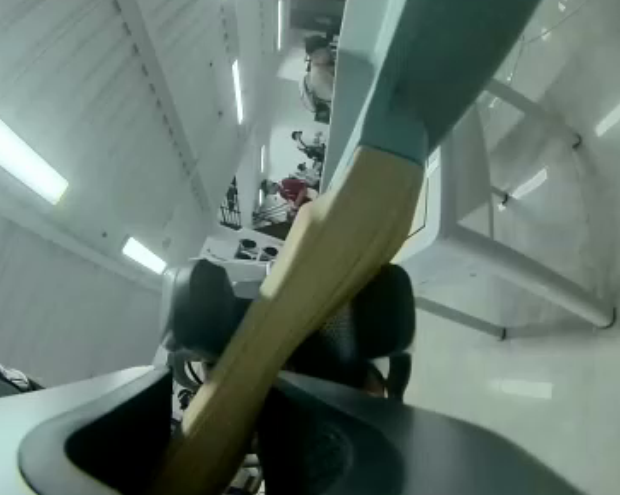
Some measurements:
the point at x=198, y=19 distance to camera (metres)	2.45
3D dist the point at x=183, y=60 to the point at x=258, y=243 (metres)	3.05
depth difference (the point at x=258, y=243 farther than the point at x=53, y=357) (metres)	2.78
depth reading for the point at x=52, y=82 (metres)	0.97
